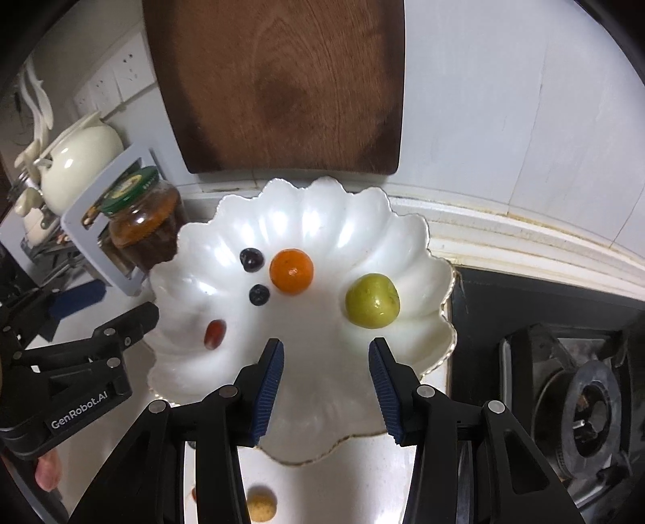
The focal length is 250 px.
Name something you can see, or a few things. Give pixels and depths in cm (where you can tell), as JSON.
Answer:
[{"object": "dark brown wooden cutting board", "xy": [282, 85], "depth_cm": 17.4}, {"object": "black gas burner", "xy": [585, 407]}]

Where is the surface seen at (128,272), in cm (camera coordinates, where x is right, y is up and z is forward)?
(-27.7, 0.7, 26.8)

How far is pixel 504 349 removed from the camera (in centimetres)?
18.6

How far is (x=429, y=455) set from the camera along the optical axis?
47 millimetres

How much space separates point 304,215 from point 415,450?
10.79 inches

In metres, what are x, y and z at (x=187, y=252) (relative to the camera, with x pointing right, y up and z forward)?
(-0.154, 0.027, 0.247)

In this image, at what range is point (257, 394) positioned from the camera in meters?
0.077

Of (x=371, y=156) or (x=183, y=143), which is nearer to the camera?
(x=371, y=156)

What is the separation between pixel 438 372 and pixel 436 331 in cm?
6.0

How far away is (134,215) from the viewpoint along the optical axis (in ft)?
0.651

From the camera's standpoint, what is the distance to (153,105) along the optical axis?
218 mm

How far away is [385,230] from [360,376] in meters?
0.149

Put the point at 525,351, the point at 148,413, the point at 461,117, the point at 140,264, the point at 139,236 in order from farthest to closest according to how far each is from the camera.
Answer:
the point at 140,264
the point at 139,236
the point at 461,117
the point at 525,351
the point at 148,413

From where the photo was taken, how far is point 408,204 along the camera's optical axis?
0.912 feet

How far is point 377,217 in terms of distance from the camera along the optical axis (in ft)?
0.848

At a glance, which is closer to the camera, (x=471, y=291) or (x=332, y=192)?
(x=471, y=291)

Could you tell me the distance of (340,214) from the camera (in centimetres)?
28.2

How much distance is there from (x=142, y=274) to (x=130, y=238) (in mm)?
115
